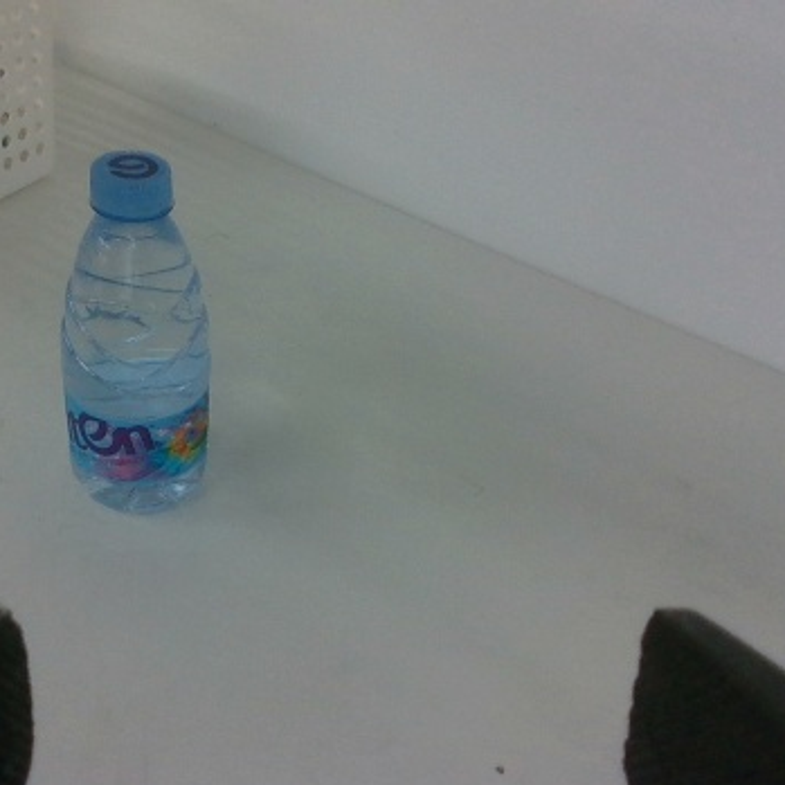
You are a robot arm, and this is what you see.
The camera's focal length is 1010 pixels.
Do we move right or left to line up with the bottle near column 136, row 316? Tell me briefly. Left for the bottle near column 136, row 316.
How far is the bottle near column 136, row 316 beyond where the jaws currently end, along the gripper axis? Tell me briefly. 0.285 metres along the approach axis.
